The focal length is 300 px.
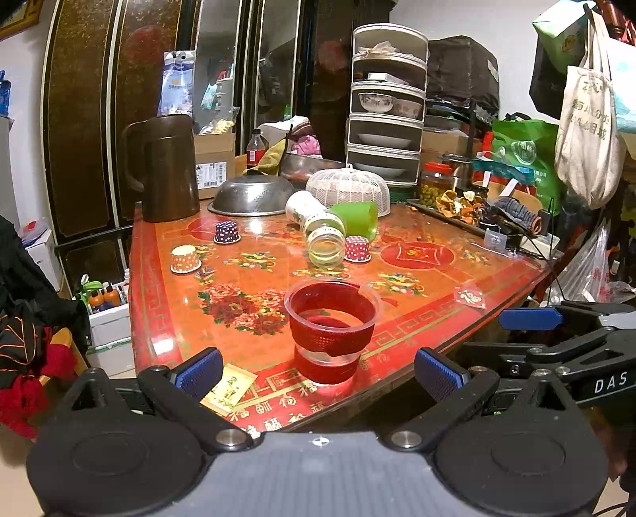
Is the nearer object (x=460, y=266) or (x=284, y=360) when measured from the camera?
(x=284, y=360)

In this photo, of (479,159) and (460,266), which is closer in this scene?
(460,266)

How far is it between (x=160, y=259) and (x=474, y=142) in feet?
4.251

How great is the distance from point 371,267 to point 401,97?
592mm

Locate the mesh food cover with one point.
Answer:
(348, 187)

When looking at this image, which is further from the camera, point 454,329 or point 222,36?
point 222,36

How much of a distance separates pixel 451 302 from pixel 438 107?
106.8 cm

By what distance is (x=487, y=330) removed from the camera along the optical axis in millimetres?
361

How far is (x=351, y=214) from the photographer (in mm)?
525

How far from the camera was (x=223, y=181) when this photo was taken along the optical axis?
82.2 centimetres

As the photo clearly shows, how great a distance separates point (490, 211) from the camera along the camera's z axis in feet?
2.119

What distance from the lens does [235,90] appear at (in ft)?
3.712

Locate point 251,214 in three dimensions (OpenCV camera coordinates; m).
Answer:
(-0.154, -0.158, 0.668)

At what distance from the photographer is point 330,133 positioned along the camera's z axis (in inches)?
60.30

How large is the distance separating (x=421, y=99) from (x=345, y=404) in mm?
869

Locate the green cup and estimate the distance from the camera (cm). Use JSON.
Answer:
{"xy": [355, 219], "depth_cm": 52.3}

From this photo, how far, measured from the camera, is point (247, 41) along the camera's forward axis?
1019 mm

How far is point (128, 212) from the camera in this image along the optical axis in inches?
42.79

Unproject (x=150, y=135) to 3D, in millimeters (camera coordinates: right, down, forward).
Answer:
(-384, -338, 541)
